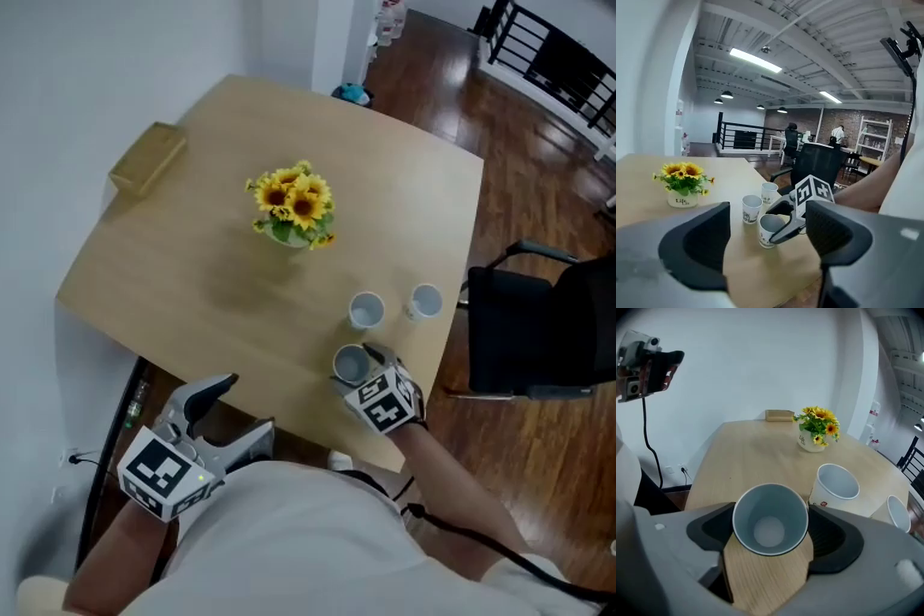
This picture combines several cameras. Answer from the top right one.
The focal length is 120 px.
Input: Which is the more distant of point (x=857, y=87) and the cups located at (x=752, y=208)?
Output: point (x=857, y=87)
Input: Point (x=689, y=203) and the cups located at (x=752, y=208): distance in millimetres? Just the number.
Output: 247
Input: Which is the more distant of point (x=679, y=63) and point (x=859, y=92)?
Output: point (x=859, y=92)
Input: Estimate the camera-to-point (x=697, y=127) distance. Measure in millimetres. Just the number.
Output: 4550
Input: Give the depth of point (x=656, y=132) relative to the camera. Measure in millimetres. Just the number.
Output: 882
